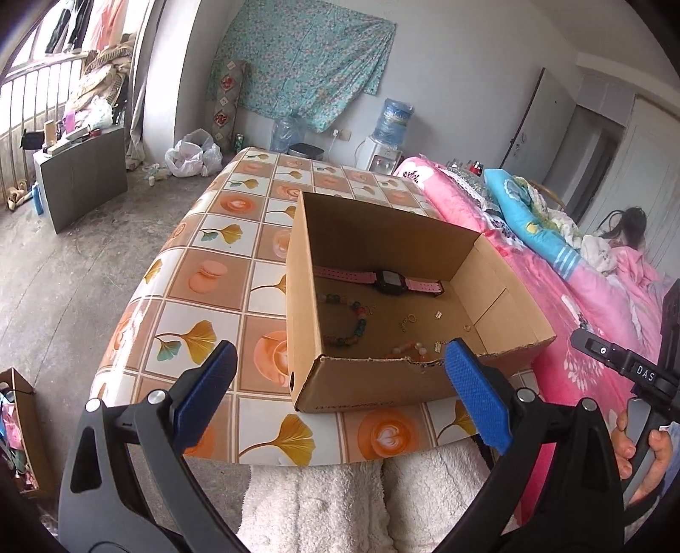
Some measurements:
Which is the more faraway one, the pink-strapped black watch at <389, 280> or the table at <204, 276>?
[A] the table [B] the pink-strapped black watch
B
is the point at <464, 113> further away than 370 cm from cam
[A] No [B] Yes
A
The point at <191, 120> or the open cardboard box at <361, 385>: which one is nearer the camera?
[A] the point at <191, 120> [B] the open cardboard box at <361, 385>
B
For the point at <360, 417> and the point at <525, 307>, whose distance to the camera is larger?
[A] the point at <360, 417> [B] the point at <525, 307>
B
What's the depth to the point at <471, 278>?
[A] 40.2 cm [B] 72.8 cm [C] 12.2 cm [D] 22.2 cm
A
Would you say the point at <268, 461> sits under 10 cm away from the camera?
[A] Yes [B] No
B
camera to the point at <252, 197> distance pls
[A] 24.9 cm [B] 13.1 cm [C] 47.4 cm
C
